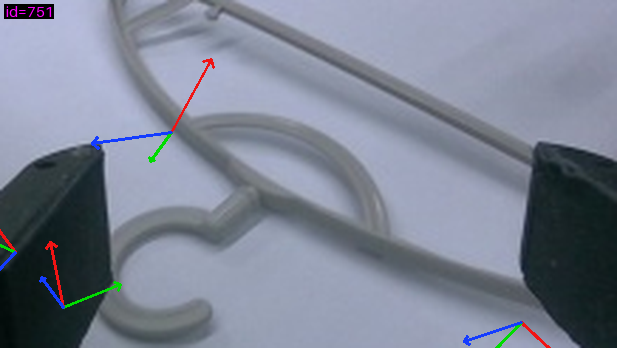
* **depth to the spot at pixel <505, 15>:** 43.3cm
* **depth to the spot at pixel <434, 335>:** 24.2cm
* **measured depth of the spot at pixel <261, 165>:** 30.4cm
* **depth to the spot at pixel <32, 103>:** 32.8cm
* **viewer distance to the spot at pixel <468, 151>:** 32.4cm
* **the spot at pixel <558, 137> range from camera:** 33.7cm
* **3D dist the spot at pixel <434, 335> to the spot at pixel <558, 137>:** 15.2cm
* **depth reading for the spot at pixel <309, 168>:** 30.6cm
